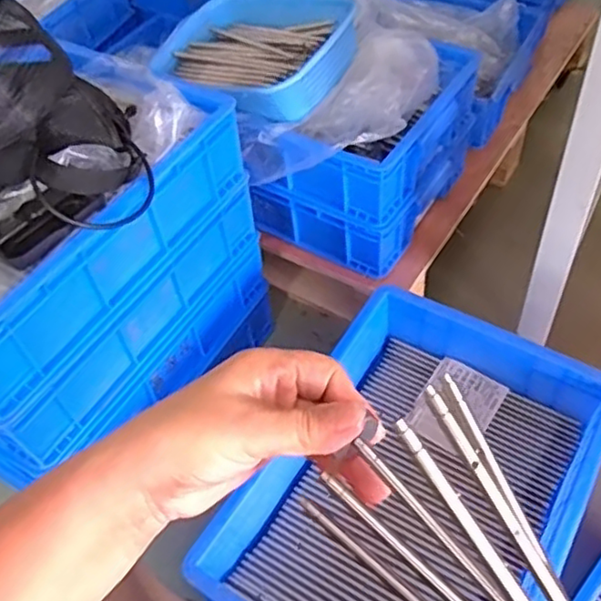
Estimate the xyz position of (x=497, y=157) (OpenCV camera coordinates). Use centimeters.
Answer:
(33.4, -24.0, 107.5)

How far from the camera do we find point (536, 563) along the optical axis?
26.2cm

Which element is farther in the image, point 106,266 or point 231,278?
point 231,278

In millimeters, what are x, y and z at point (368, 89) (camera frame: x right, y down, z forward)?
(87, -268, 820)

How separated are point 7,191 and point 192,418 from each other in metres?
0.404

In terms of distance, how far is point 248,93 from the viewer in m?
0.800

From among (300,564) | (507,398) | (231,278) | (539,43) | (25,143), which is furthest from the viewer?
(539,43)

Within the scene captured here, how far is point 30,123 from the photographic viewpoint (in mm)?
612

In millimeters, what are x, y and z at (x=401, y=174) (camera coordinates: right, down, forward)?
(130, -162, 826)

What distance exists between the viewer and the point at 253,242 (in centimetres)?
87.0

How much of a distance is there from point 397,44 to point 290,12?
0.190 m

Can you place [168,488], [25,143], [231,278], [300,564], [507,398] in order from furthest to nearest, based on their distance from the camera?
[231,278] > [507,398] > [300,564] > [25,143] > [168,488]

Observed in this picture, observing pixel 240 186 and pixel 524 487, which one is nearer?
pixel 524 487

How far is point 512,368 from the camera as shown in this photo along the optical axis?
763 mm

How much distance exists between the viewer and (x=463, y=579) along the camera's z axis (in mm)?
330

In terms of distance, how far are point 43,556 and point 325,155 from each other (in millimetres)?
586

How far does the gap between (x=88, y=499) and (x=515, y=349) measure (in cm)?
54.5

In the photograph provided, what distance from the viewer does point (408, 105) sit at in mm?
836

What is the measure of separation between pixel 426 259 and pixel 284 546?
45.7 cm

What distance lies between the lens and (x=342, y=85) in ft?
2.745

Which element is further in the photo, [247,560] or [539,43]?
[539,43]

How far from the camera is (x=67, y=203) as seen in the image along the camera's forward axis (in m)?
0.645

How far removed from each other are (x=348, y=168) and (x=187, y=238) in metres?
0.213
